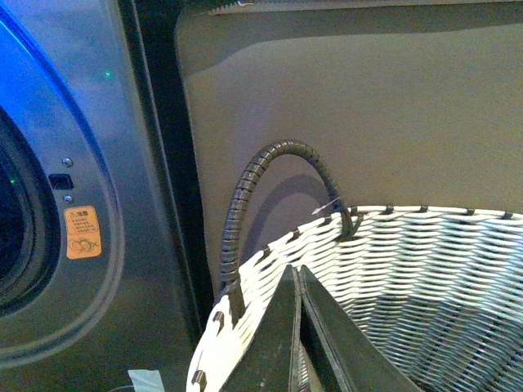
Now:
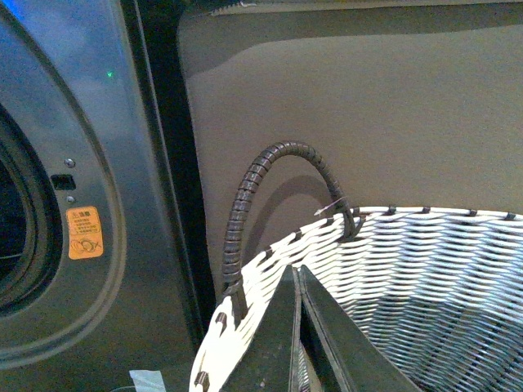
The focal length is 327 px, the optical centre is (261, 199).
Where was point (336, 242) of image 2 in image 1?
[334, 241]
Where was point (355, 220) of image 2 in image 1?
[352, 219]
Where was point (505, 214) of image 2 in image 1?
[502, 213]
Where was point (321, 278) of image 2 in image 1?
[319, 277]
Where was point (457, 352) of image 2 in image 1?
[454, 351]
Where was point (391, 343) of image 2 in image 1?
[390, 342]
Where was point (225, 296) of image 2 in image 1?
[222, 295]
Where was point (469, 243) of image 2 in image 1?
[467, 242]
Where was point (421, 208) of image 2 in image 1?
[418, 207]
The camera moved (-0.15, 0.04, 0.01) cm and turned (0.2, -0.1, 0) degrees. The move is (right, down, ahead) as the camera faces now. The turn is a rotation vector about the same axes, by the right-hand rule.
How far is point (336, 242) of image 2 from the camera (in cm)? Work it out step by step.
In image 1: (334, 241)
Lens distortion: small
Without the rotation = (334, 241) rotated by (-0.2, 0.1, 0) degrees = (335, 242)
Disparity in x = 335 - 336 = -1 px, too small to triangulate
Depth by eye: about 30.1 cm
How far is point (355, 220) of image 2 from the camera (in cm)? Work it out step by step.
In image 1: (352, 219)
Lens distortion: small
Without the rotation = (352, 219) rotated by (-0.2, 0.1, 0) degrees = (353, 220)
Disparity in x = 353 - 355 = -2 px, too small to triangulate
Depth by eye: about 29.7 cm
